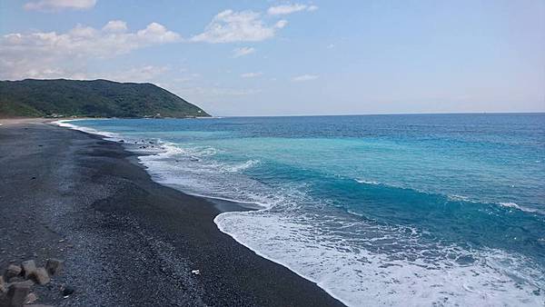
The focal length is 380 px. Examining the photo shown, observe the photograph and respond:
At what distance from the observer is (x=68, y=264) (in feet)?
27.8

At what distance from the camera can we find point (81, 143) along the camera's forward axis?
135ft

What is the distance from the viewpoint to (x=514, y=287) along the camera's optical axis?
8.75 metres

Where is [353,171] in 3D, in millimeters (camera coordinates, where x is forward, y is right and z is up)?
(25828, 5456, -1189)

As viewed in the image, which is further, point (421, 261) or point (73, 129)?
point (73, 129)

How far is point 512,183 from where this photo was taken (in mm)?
21344

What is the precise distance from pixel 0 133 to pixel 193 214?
4771cm

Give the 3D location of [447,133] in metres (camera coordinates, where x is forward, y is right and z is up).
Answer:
(72.88, 33.11, 3.87)

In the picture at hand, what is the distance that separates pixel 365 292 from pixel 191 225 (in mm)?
6343

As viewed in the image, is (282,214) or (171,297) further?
(282,214)

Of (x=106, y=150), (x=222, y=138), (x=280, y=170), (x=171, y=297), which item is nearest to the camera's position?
(x=171, y=297)

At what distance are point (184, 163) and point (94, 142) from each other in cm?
1934

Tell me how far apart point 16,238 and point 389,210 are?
1263cm

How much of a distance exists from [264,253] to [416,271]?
3.88 m

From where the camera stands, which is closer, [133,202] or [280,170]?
[133,202]

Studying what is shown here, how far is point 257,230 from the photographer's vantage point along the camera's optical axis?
12516 millimetres

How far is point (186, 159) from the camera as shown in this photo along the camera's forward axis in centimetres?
3250

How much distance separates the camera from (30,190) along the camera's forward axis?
16.2 metres

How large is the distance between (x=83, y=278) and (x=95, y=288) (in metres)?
0.56

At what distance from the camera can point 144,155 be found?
33.7 m

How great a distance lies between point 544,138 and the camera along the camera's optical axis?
5566 cm

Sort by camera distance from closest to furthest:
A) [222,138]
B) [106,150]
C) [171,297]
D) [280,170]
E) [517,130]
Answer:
[171,297] → [280,170] → [106,150] → [222,138] → [517,130]

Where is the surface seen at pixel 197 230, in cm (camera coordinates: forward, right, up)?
(1209, -235, -241)
